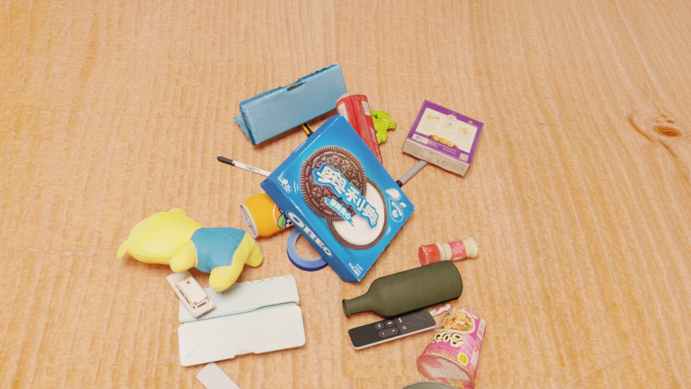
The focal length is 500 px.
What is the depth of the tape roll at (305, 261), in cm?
91.0
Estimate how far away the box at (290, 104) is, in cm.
103.1
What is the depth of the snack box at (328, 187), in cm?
88.6
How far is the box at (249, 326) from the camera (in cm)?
81.0
